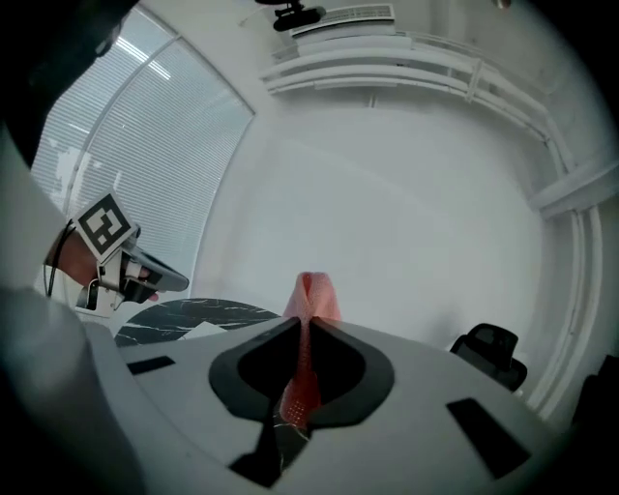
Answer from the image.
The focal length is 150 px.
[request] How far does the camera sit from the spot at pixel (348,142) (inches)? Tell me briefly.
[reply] Estimated at 41.8 inches.
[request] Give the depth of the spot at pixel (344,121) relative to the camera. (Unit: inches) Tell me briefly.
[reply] Approximately 43.4 inches.
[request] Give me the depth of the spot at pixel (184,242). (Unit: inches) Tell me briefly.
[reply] About 40.2 inches.
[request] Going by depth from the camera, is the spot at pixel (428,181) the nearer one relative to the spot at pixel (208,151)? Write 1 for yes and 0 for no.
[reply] 1
